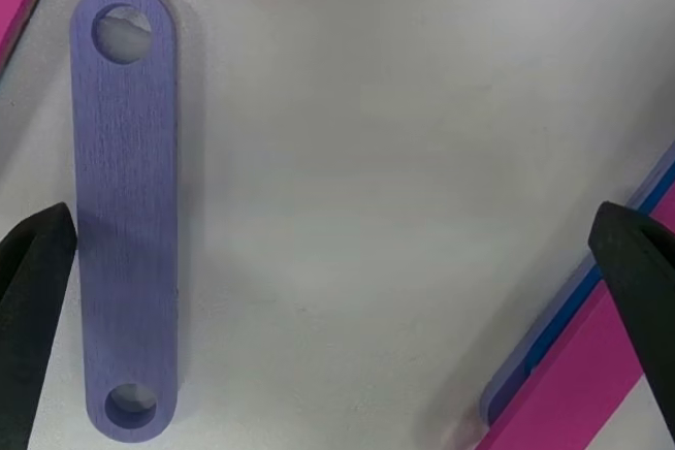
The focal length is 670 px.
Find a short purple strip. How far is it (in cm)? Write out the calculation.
Position in the image: (127, 216)
Opposite edges: (75, 212), (177, 212)
Apparent size = 177 − 75 = 102 px
Real size ≈ 1.9 cm
Depth = focal length × real size ÷ apparent size = 670 × 1.9 ÷ 102 = 12.5 cm
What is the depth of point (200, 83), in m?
0.126
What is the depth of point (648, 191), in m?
0.139
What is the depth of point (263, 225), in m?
0.135
